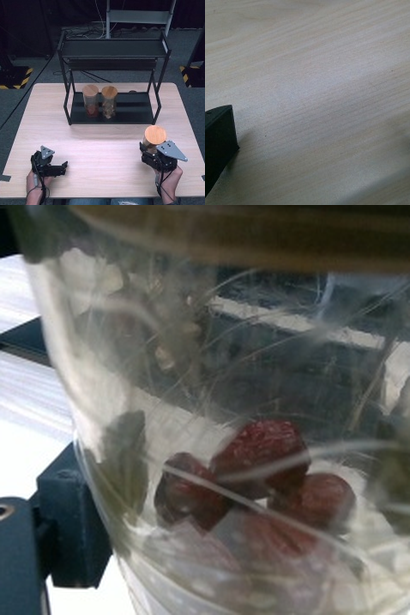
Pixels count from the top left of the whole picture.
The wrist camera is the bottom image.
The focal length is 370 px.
How far is the spot at column 50, row 555 from where the picture was taken? Answer in meters. Reply in plain English.
Answer: Around 0.071 meters.
Going by depth from the camera, is the spot at column 52, row 546 the nearer one relative to the spot at column 25, row 272?
Answer: yes
distance camera the spot at column 12, row 518
Answer in meters. Reply in plain English.
Answer: It's 0.064 meters away.
Please compute the straight-line distance between the spot at column 12, row 284 and the spot at column 52, row 546. Answer in meters. Reply in plain English.
Answer: Roughly 0.576 meters in a straight line.
Does the spot at column 81, row 562 appear closer to the camera than the spot at column 12, row 284 in this picture?
Answer: yes
At what distance from the camera does the spot at column 62, row 398 appear? Answer in meters. Reply in plain English.
Answer: Looks like 0.335 meters.
Taking depth into account, what's the distance between the spot at column 12, row 518 and the spot at column 81, row 562? Answer in meters. Reply in plain English.
Answer: ~0.017 meters
How far does the spot at column 25, row 272 sit from the spot at column 50, row 555? Answer in meters. Reply in plain English.
Answer: That's roughly 0.632 meters.
